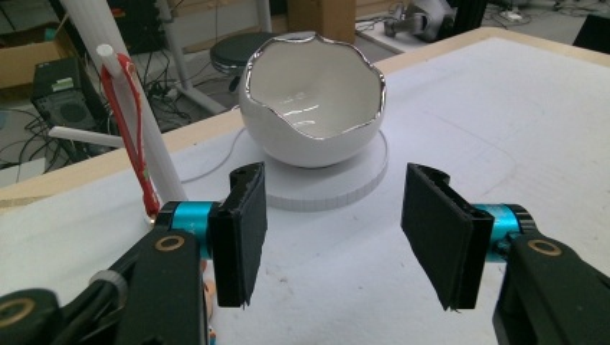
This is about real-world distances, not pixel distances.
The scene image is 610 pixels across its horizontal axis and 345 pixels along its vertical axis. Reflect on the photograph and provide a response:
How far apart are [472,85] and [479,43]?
184 mm

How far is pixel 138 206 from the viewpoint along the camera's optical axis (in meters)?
0.297

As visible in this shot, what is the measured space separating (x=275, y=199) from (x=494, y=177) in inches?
8.50

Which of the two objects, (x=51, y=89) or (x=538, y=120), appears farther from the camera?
(x=51, y=89)

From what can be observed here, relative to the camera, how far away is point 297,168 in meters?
0.307

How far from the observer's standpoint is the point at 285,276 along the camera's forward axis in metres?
0.235

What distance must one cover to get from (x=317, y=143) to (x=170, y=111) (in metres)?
1.630

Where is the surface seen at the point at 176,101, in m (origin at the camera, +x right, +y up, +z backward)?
(-0.737, 0.407, -1.779)

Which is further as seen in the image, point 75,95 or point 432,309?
point 75,95

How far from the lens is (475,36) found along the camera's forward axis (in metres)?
0.658

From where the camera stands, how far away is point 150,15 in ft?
7.357

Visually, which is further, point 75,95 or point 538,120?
point 75,95

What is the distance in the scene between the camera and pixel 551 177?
30.4cm

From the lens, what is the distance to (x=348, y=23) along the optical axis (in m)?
2.292

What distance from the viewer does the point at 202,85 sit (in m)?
1.955

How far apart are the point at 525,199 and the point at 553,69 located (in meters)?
0.327

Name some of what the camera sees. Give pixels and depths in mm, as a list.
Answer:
- bowl [312,108]: 337 mm

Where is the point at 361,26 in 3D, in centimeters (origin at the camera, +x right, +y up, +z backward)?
(47.3, 122.1, -260.0)
